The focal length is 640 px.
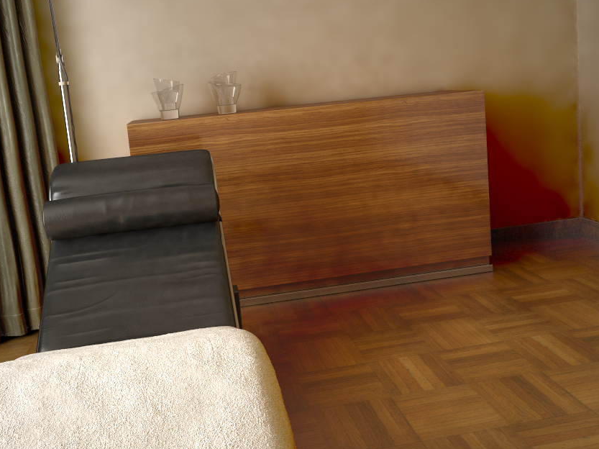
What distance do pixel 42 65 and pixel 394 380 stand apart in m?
2.04

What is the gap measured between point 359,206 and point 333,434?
1.32 meters

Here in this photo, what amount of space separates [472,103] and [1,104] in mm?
2138

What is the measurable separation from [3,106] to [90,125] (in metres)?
0.50

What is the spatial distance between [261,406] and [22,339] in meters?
2.06

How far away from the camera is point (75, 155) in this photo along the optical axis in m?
2.46

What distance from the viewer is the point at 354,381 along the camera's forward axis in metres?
2.21

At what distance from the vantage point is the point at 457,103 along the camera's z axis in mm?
2996

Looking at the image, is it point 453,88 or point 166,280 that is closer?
point 166,280

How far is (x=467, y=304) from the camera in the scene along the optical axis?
282 cm

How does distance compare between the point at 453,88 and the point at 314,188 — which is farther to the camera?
the point at 453,88

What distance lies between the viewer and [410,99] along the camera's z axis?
2948mm

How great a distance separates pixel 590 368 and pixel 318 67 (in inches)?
74.9

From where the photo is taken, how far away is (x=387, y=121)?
295 centimetres

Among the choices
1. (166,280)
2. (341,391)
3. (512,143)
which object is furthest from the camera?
(512,143)

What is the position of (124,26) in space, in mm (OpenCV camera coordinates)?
(-868, -978, 3047)

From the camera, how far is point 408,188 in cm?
303

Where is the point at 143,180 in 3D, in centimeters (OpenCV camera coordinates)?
(-55, -15, 221)

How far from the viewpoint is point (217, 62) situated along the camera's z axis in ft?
10.4

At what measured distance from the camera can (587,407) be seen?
6.36 feet

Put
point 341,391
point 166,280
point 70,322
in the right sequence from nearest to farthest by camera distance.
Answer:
point 70,322
point 166,280
point 341,391

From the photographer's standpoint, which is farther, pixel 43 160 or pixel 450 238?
pixel 450 238

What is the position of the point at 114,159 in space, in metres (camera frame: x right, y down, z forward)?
(-0.67, -0.24, 2.28)
